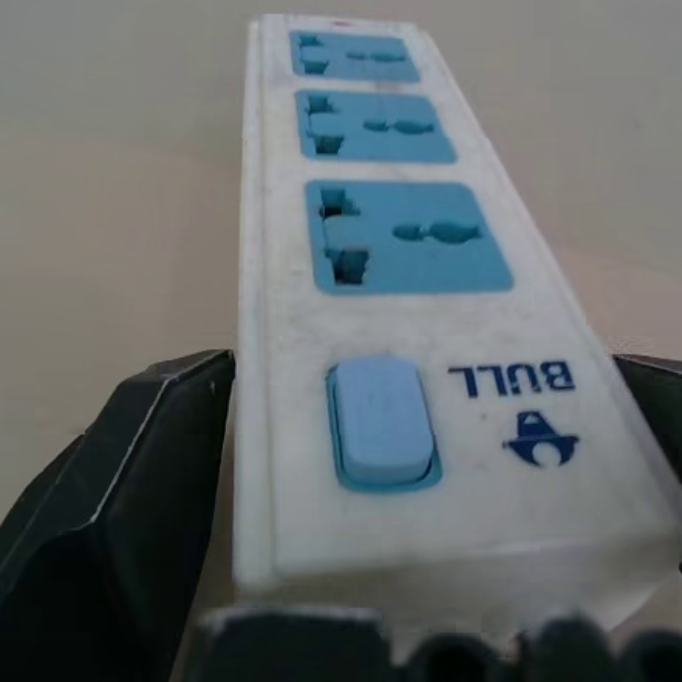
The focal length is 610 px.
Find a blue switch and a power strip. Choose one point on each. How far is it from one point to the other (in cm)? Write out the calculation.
Blue switch: pixel (379, 419), depth ≈ 7.5 cm
Power strip: pixel (452, 466), depth ≈ 7.4 cm
Offset across the image ≈ 1.0 cm
Depth offset = 7.5 - 7.4 = 0.1 cm
Straight-line distance = √(offset across the image² + depth offset²) = √(1.0² + 0.1²) = 1.0 cm
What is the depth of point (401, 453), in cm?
7.2
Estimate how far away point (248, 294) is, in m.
0.093
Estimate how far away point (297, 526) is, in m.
0.067
